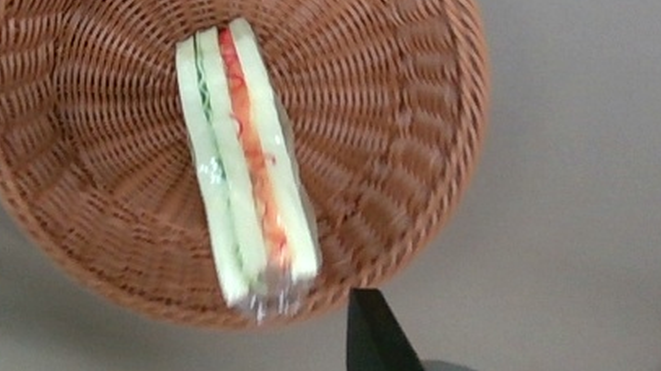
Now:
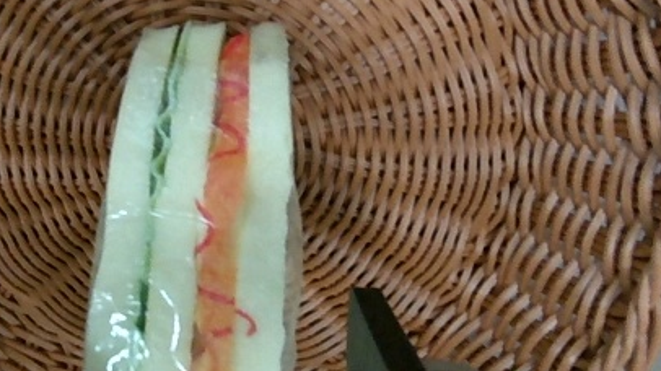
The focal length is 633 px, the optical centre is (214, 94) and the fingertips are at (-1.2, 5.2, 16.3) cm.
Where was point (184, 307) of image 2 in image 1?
[241, 162]
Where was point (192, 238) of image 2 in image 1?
[234, 131]
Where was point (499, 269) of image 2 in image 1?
[394, 158]
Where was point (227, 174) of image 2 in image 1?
[240, 97]
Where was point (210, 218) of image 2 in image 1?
[239, 119]
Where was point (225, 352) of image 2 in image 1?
[264, 174]
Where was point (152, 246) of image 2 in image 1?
[216, 140]
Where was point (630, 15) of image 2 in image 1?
[437, 19]
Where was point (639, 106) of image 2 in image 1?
[448, 65]
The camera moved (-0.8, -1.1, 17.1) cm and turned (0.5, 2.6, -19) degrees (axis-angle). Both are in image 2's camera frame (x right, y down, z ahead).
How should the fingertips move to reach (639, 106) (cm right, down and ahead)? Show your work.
In image 1: (448, 65)
Lens distortion: small
Without the rotation = (448, 65) rotated by (-0.5, -2.6, 19) degrees = (412, 143)
Disparity in x = 412 - 639 = -227 px
Pixels from centre = 412 - 214 = 198 px
Depth = (focal length * move right - pixels from centre * move ahead) / disparity = (633 * (-0.8) - 198 * 17.1) / (-227) = (-506.4 - 3385.8) / (-227) = -3892.2 / (-227) = 17.1 cm
Right of the camera = (x - centre x) * depth / focal length = (639 - 214) * 17.1 / 633 = 11.5 cm
Down from the camera = (y - centre y) * depth / focal length = (106 - 94) * 17.1 / 633 = 0.3 cm
Offset = (right, down, depth) - fingertips = (11.5, 0.3, 17.1) - (-1.2, 5.2, 16.3) = (12.7, -4.9, 0.8) cm
If I closed now, would that point be between the fingertips? no
